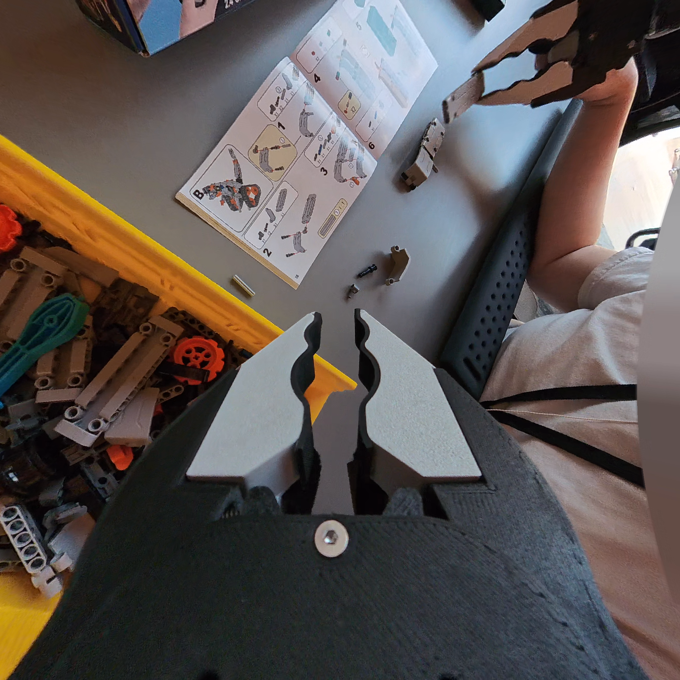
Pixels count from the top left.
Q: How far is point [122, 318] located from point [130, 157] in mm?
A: 123 mm
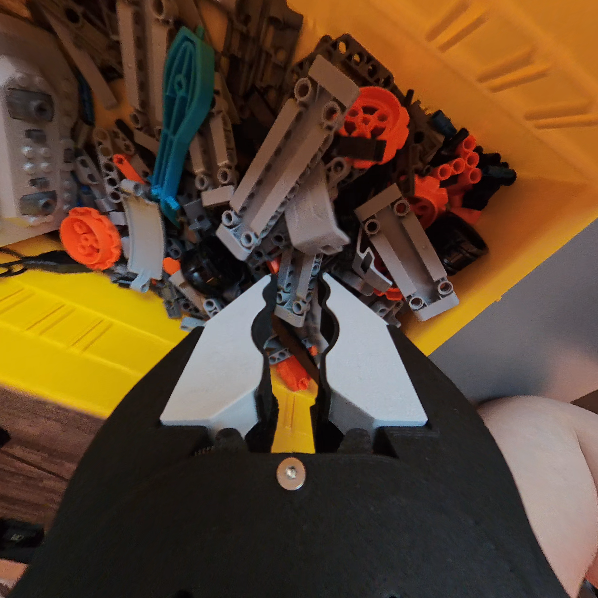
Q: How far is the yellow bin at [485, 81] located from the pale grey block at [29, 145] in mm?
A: 197 mm
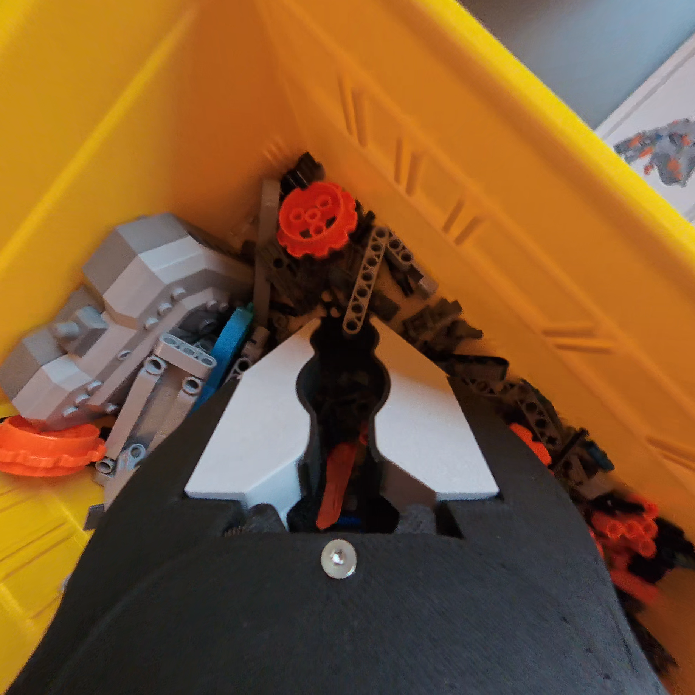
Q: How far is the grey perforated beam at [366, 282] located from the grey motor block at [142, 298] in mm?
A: 84 mm
